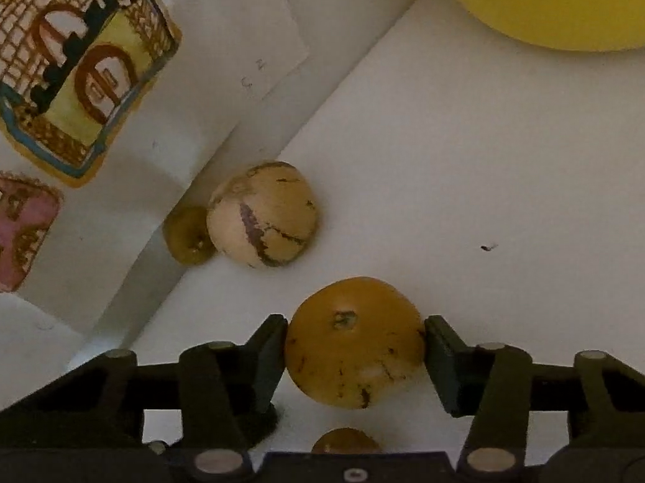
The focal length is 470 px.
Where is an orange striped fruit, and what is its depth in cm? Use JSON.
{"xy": [354, 344], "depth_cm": 12.4}
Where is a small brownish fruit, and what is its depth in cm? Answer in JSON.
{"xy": [346, 441], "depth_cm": 12.8}
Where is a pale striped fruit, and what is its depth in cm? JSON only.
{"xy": [264, 215], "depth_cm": 18.5}
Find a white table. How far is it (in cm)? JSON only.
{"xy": [568, 223], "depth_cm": 17.0}
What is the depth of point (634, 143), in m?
0.17
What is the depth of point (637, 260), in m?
0.15
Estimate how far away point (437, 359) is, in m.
0.12
